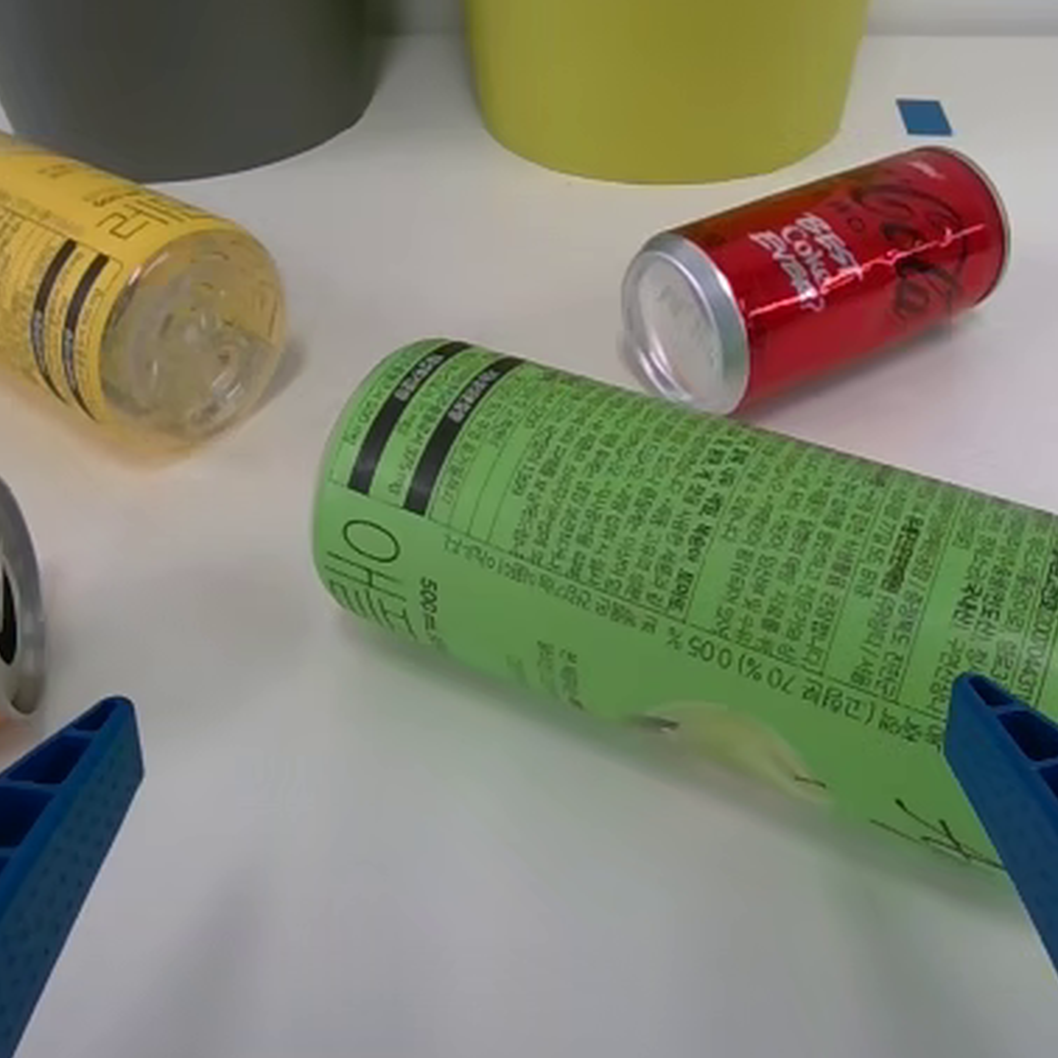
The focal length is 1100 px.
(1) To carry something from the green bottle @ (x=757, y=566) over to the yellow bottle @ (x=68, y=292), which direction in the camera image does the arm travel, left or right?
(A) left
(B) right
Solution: A
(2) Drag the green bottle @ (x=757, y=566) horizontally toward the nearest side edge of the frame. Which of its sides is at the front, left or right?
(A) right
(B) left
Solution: A
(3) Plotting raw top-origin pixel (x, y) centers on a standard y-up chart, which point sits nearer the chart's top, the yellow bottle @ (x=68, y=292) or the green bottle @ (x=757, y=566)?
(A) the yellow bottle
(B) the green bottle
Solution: B
